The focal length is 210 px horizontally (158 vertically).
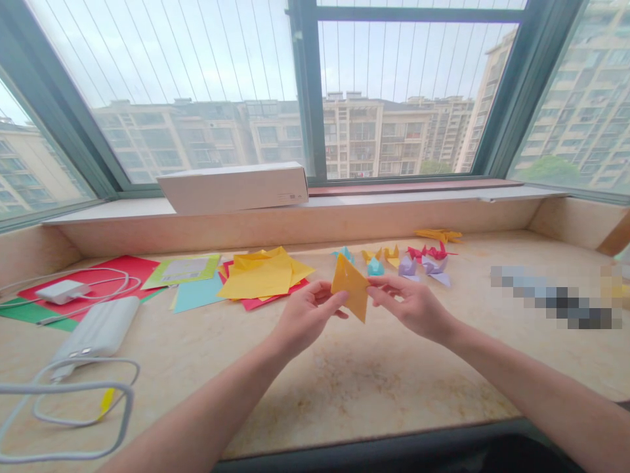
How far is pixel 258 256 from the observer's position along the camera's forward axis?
567mm

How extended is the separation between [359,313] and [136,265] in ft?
2.18

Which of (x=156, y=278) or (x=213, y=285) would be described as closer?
(x=213, y=285)

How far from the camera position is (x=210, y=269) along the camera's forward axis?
0.56 meters

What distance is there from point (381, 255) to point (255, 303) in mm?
330

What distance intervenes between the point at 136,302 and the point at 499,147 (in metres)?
1.31

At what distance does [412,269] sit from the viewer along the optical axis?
1.526ft

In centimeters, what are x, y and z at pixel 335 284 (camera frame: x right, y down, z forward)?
(3.1, 9.2, 30.4)

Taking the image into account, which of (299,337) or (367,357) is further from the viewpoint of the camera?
(367,357)

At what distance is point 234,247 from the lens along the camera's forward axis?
27.10 inches

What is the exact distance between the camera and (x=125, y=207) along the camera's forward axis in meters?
0.76

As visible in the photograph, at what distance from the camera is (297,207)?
0.61m

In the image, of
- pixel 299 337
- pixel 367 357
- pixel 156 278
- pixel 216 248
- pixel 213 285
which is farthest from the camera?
pixel 216 248

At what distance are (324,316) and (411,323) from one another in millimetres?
110

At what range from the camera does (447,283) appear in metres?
0.44

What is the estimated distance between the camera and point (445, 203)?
61.8cm

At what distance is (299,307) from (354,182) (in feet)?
2.32

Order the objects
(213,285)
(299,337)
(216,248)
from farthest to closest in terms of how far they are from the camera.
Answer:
(216,248) > (213,285) > (299,337)

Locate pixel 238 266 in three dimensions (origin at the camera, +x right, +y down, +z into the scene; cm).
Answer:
(-18.7, 9.9, 53.5)

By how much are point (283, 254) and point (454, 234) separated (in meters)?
0.53

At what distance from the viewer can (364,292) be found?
30.2 centimetres

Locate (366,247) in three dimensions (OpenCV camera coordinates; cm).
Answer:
(16.5, 4.6, 64.8)
